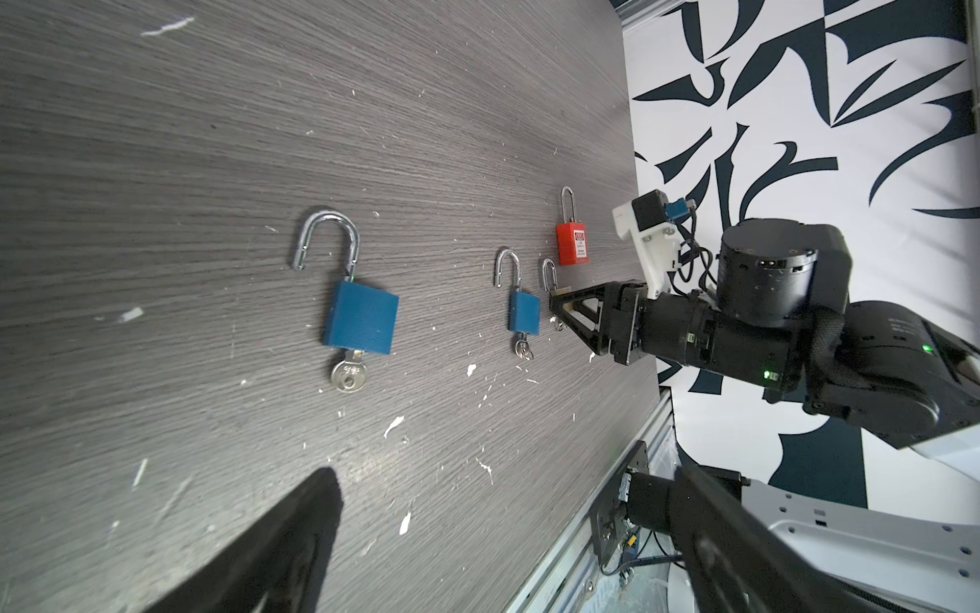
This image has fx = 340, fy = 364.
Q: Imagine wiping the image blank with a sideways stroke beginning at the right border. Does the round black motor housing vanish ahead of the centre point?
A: yes
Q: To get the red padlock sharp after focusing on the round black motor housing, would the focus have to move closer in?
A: no
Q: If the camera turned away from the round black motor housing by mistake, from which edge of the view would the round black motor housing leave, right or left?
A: right
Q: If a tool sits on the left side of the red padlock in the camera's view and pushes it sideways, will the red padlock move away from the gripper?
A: yes
